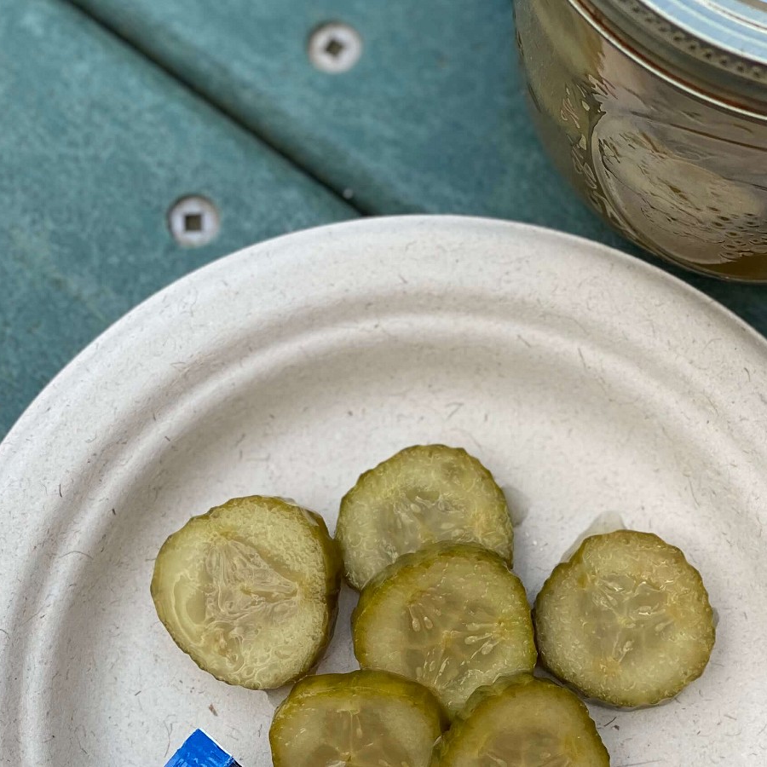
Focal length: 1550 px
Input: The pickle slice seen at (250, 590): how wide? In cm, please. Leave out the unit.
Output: 3.0
